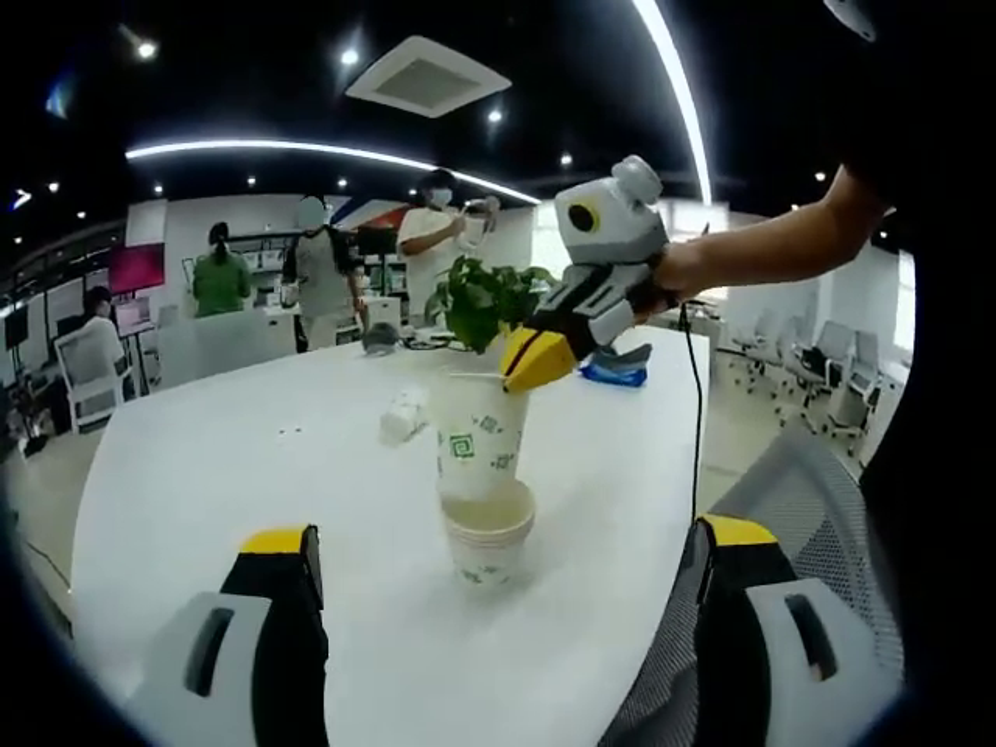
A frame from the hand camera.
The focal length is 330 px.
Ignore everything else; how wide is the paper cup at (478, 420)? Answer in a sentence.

From the image, the width of the paper cup at (478, 420) is estimated at 5.6 cm.

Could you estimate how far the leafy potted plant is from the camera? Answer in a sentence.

From the lens, the leafy potted plant is about 79.3 cm away.

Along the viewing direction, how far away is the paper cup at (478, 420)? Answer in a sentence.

Measured from the camera, the paper cup at (478, 420) is 20.7 cm away.

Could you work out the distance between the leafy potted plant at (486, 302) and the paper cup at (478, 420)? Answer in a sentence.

A straight line from the leafy potted plant at (486, 302) to the paper cup at (478, 420) would be 62.1 cm long.

